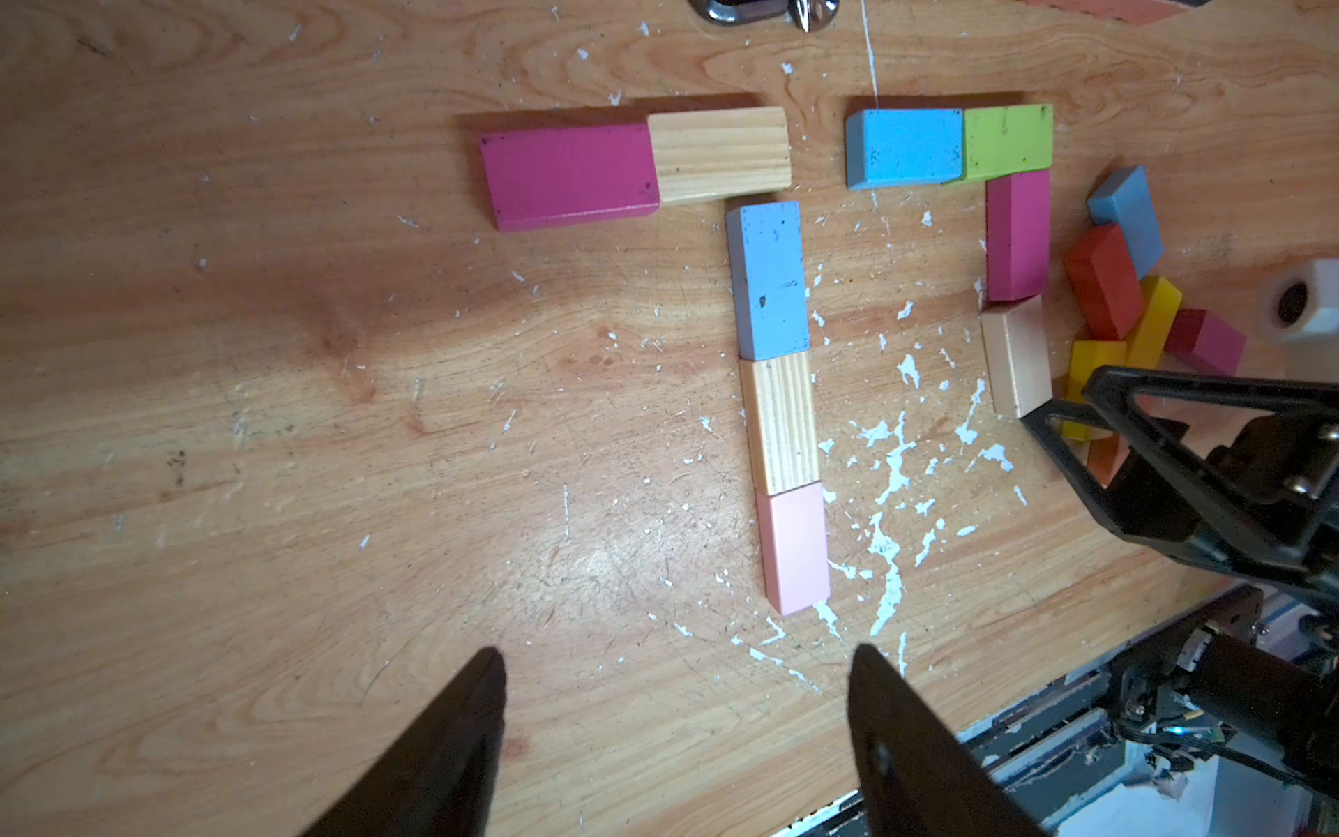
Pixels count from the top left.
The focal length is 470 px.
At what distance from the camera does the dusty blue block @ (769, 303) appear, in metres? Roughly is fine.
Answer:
0.20 metres.
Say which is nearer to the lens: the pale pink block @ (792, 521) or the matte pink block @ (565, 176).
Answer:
The matte pink block.
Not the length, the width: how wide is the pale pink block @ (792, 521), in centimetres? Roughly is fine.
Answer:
3 centimetres.
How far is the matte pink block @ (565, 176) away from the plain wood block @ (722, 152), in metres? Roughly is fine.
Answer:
0.06 metres.
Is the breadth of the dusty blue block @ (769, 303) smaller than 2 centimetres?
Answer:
No.
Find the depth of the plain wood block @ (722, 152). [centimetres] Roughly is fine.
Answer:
19 centimetres.
